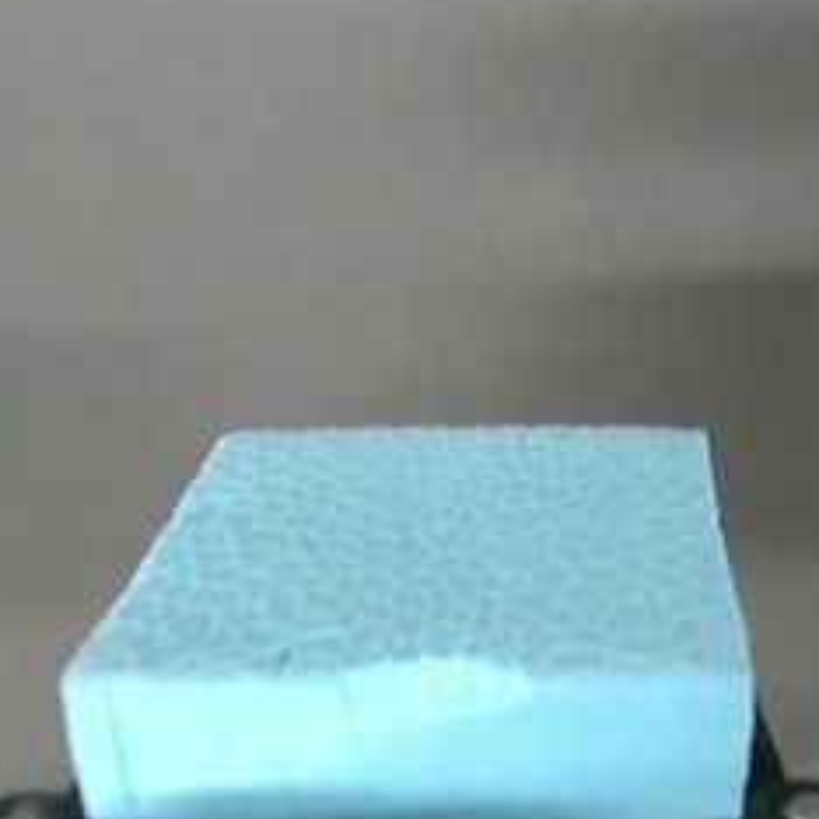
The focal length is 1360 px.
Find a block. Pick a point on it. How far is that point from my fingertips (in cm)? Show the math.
Where the fingertips would meet: pixel (457, 755), depth ≈ 16.4 cm
Block: pixel (411, 698), depth ≈ 11.0 cm
Ahead = object depth − fingertip depth = 11.0 − 16.4 = -5.4 cm
Right of the fingertips ≈ 0.0 cm
Down from the fingertips ≈ -2.5 cm
Distance = √(ahead² + right² + down²) = √((-5.4)² + 0.0² + (-2.5)²) = 6.0 cm
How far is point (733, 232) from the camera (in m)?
0.303
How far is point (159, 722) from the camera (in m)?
0.112
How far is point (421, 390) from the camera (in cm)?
31.8
